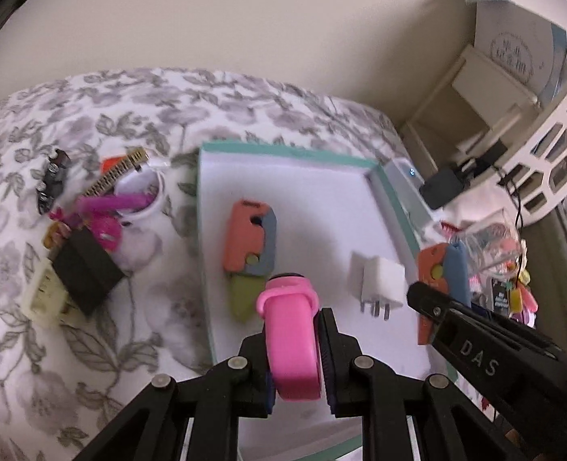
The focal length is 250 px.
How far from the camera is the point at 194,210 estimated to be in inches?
8.77

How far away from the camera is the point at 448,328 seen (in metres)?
0.077

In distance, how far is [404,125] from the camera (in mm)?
528

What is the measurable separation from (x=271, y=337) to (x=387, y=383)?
40 mm

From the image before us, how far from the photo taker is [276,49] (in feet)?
1.218

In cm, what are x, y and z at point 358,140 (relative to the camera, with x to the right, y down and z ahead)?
(12.2, -15.2, 38.1)

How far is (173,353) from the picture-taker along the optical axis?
15.6cm

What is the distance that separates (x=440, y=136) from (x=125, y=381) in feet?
2.587

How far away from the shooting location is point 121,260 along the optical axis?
177 mm

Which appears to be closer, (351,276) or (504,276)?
(351,276)

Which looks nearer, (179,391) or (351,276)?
(179,391)

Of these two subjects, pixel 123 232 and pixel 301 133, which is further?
pixel 301 133

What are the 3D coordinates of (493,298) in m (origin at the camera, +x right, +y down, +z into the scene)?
(0.289, 0.086, 0.243)

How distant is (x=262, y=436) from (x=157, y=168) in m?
0.256

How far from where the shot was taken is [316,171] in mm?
298

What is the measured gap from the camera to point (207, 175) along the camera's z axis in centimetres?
24.4

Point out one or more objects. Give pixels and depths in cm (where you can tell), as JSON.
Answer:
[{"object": "pink band", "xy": [291, 338]}, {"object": "white plug adapter", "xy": [378, 279], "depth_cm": 21.1}]

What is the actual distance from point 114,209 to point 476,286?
0.508 m
